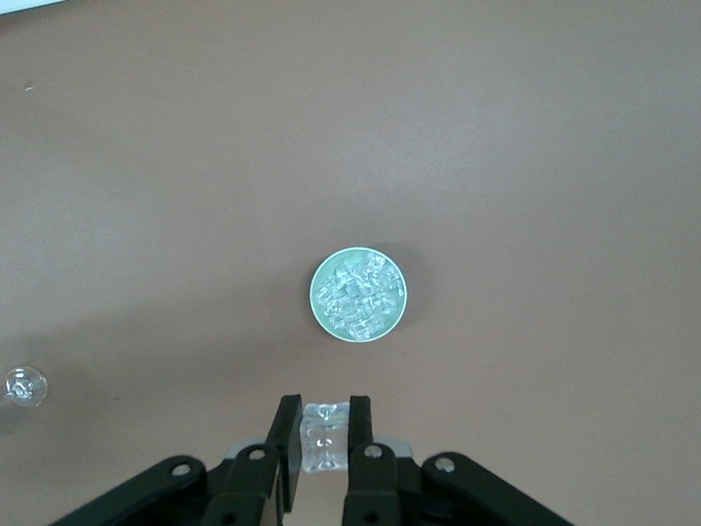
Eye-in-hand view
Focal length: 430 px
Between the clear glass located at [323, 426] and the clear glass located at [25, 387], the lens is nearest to the clear glass located at [323, 426].
